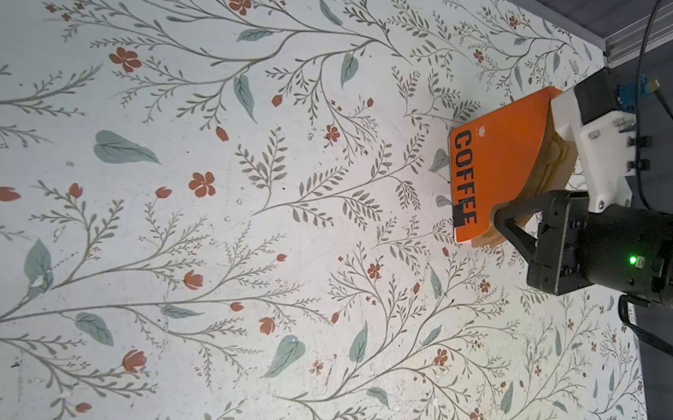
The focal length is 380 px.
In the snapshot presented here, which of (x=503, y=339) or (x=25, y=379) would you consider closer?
(x=25, y=379)

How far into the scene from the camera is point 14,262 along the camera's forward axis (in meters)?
0.239

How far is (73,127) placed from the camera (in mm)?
261

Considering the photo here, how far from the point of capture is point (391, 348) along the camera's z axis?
1.054 feet

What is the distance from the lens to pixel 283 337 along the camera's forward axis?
0.286m

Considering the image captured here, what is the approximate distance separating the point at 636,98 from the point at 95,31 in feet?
1.128

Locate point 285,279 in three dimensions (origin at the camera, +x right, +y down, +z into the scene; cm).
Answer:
(-3.5, 5.0, 29.5)

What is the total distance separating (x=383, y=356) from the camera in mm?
316

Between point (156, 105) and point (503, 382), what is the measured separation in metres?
0.384

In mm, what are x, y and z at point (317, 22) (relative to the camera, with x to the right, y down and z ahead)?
(-11, -146, 345)

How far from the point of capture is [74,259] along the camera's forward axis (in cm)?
24.9

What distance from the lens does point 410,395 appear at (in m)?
0.320

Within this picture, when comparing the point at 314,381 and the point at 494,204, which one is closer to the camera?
the point at 314,381

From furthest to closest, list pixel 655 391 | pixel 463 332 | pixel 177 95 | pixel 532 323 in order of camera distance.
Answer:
pixel 655 391 → pixel 532 323 → pixel 463 332 → pixel 177 95

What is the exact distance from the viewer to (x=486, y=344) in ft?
1.204

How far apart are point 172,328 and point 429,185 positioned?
0.241 m

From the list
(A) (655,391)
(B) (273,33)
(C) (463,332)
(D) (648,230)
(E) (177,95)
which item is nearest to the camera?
(D) (648,230)

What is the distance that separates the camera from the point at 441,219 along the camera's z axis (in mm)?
369

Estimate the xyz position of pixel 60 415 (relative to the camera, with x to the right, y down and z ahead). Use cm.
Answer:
(-14.5, 10.6, 23.2)

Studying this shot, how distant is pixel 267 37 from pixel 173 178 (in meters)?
0.126

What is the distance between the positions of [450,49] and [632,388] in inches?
20.84

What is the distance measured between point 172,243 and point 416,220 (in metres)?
0.199

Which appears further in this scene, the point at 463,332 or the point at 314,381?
the point at 463,332
